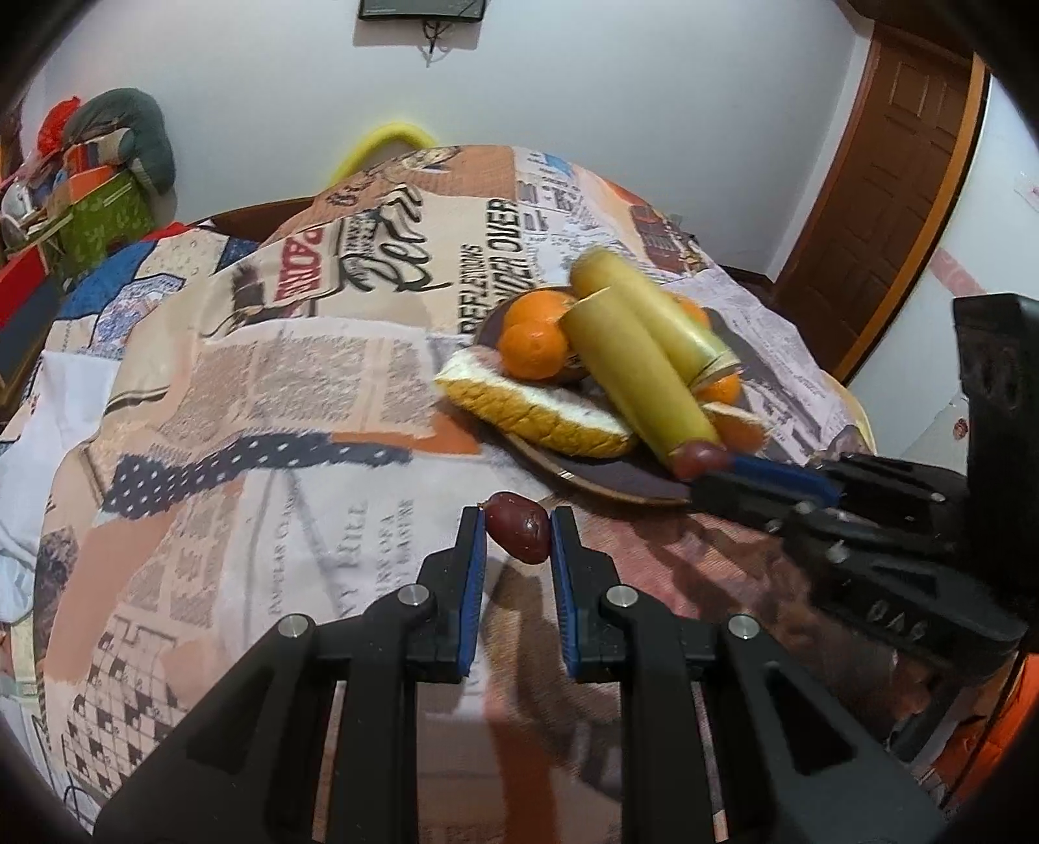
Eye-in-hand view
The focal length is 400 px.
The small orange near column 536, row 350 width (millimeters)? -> Maybe 33 millimeters.
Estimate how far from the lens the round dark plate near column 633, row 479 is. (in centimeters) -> 20.1 centimeters from the camera.
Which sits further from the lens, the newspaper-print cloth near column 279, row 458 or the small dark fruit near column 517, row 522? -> The newspaper-print cloth is deeper.
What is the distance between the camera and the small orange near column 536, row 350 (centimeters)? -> The camera is 18.5 centimeters from the small orange near column 536, row 350.
